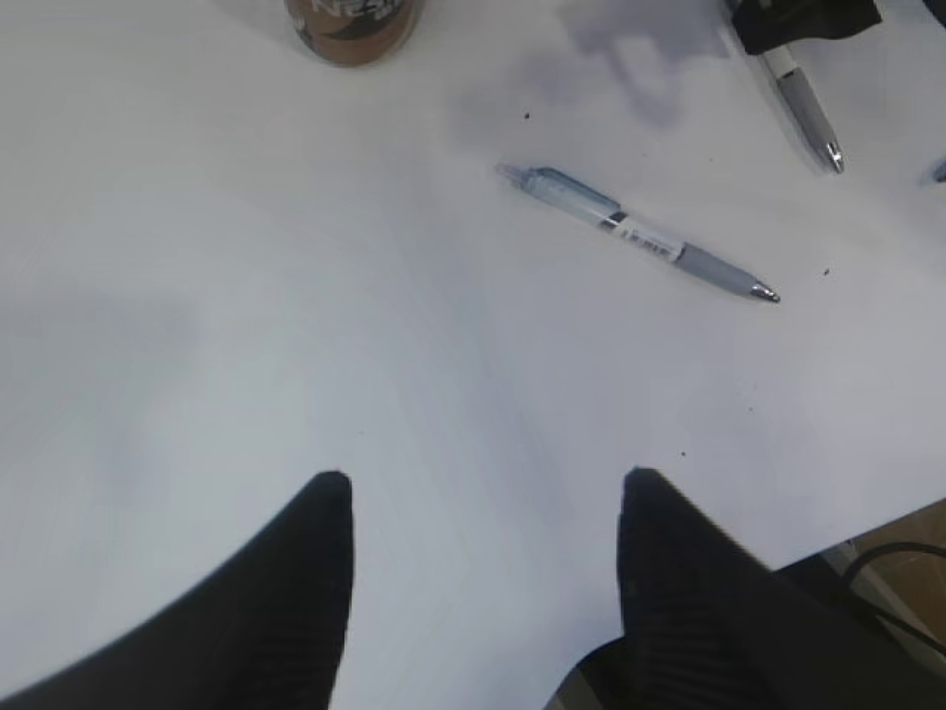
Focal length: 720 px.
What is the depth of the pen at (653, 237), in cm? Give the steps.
Real size ≈ 14.7 cm
Edges: (510, 166), (779, 300)
Apparent size = √((779 - 510)² + (300 - 166)²) = 301 px
Distance = focal length × real size / apparent size = 720 × 14.7 / 301 = 35.2 cm
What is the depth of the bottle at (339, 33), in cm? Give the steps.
Real size ≈ 4.9 cm
Edges: (297, 33), (408, 33)
Apparent size = 408 - 297 = 111 px
Distance = focal length × real size / apparent size = 720 × 4.9 / 111 = 31.8 cm
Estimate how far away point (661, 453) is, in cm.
35.6
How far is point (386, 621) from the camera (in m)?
0.341
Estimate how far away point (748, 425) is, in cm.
36.1
